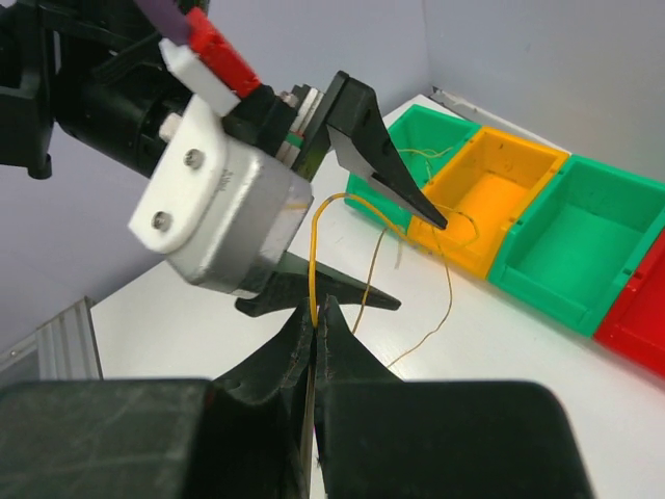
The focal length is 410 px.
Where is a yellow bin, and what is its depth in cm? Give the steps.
Position in the image: (497, 174)
Endpoints: (442, 250), (519, 138)
Apparent size = √((519 − 442)² + (250 − 138)²) = 136 px
Real size ≈ 17.9 cm
Depth = focal length × real size / apparent size = 410 × 17.9 / 136 = 54.0 cm
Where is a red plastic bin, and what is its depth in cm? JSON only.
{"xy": [631, 330], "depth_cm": 39.2}
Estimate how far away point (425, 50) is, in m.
0.73
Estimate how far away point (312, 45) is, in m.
0.62
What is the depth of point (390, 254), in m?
0.57
